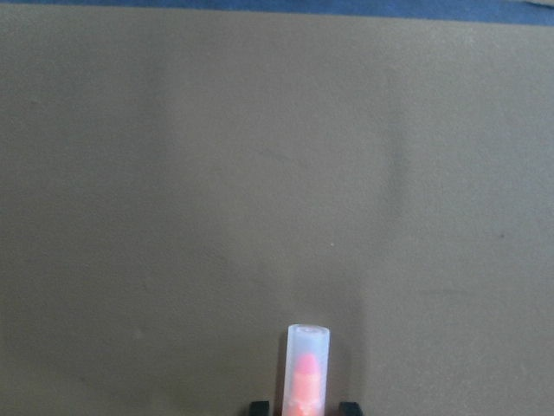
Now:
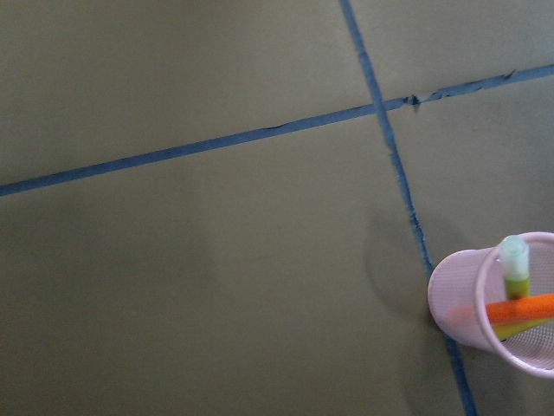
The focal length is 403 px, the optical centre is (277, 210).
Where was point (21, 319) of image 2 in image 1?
out of view
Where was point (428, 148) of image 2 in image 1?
out of view
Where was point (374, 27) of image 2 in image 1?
out of view
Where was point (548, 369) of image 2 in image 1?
out of view
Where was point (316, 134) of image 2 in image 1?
out of view
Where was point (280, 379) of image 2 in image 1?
out of view
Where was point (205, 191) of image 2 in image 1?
[358, 108]
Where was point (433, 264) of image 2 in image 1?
out of view
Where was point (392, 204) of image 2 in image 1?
out of view
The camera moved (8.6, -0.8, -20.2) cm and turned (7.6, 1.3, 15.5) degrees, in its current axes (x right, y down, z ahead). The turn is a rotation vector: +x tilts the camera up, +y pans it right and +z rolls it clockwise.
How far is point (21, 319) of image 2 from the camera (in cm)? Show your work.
Same point in image 1: out of view, so can't triangulate
Depth by eye ≈ 35.1 cm
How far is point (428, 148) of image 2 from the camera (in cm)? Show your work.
Same point in image 1: out of view, so can't triangulate
Depth by eye ≈ 37.3 cm
